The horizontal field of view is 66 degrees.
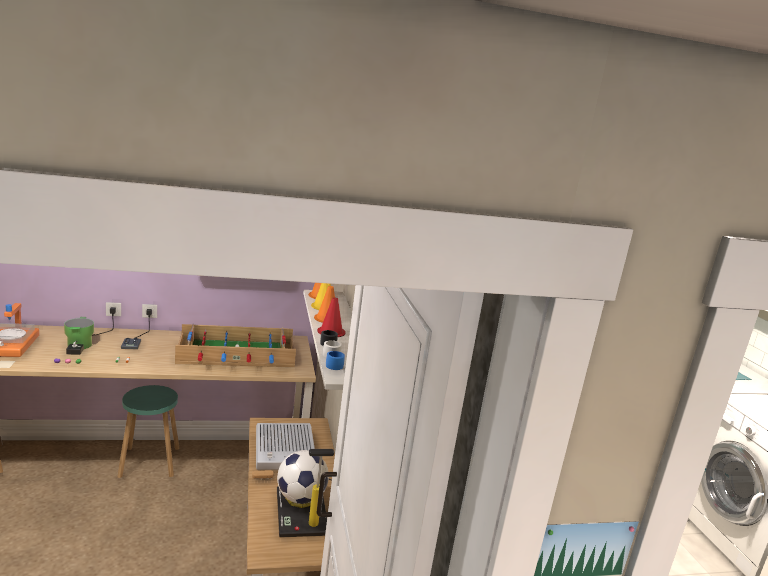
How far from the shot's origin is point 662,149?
0.755 m

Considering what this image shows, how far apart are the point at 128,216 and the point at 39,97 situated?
0.142m

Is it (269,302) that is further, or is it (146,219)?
(269,302)

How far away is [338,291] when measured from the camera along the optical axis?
10.338 feet

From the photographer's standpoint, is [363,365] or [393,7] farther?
[363,365]

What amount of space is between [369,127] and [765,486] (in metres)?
3.450

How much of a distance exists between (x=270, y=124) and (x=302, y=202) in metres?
0.091

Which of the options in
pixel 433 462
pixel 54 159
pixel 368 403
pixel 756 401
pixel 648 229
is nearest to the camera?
pixel 54 159

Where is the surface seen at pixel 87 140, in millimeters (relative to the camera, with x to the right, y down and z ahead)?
(-311, -155, 617)

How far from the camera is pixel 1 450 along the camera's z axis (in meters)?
3.476

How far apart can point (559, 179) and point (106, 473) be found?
11.314 feet

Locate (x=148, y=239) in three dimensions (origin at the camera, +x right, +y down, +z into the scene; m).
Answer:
(-0.259, -0.053, 0.647)

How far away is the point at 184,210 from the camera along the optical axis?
645 millimetres

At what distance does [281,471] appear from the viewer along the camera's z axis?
245.5 centimetres

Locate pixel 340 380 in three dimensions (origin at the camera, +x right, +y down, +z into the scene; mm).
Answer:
(-152, 324, 2060)

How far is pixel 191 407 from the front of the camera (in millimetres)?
3764

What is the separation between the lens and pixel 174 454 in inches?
143.87

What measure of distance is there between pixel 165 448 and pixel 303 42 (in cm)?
356.6

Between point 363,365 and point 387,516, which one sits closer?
point 387,516

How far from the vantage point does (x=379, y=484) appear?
1359mm

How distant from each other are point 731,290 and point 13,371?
3.116m

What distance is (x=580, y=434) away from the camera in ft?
2.885

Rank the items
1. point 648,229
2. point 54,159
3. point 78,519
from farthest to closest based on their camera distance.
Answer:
point 78,519 → point 648,229 → point 54,159
